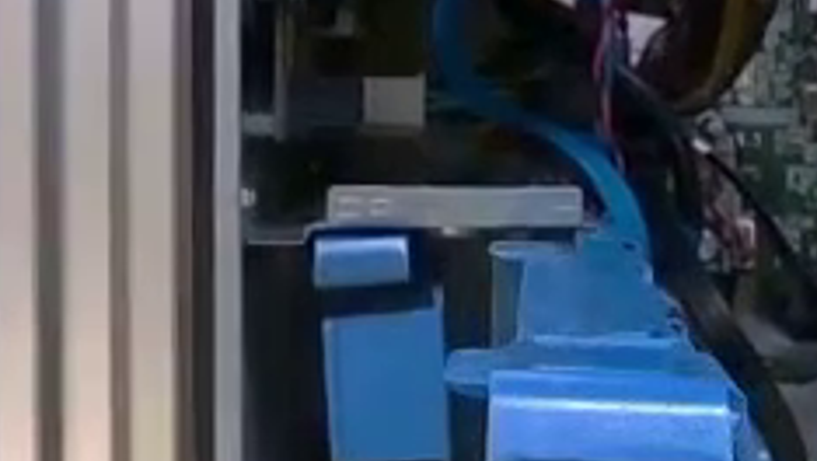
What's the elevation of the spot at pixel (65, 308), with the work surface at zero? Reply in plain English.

It's 0 millimeters up.

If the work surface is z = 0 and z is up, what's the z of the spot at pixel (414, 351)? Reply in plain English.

Its height is 159 millimeters.

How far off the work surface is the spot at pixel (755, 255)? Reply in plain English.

Its height is 26 millimeters.

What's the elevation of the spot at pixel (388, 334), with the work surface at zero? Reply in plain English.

Its height is 159 millimeters.

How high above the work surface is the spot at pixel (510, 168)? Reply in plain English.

Its height is 109 millimeters.

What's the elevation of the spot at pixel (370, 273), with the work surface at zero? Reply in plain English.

It's 161 millimeters up.

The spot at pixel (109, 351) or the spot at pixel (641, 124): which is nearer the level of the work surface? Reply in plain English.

It's the spot at pixel (109, 351).

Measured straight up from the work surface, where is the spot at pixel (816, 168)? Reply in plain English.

It's 26 millimeters up.

